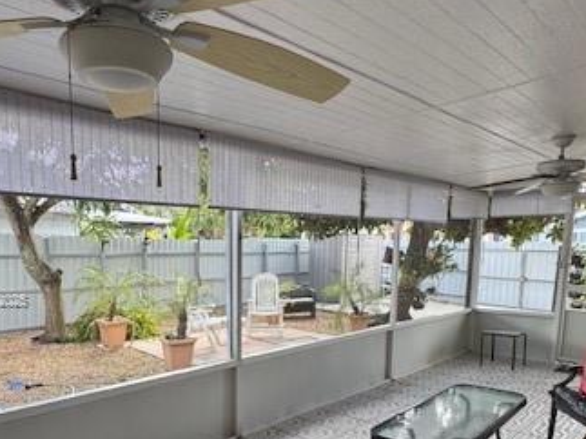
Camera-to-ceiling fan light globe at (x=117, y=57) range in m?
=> Around 1.131 m
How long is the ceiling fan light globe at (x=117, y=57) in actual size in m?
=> Around 0.217 m
